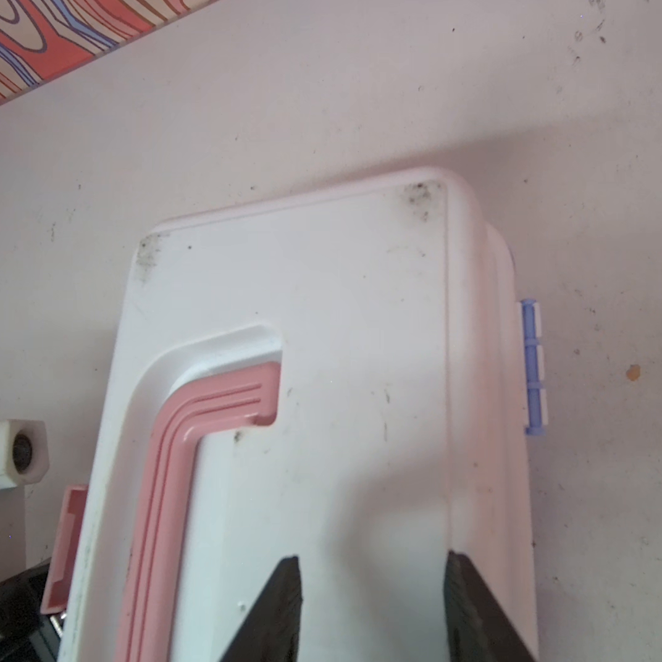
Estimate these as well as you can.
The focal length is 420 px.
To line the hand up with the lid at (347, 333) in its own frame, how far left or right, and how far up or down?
4 millimetres left, then 33 millimetres up
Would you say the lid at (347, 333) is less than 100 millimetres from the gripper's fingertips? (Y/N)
Y
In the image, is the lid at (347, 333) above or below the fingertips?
above
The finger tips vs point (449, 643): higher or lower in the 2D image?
higher
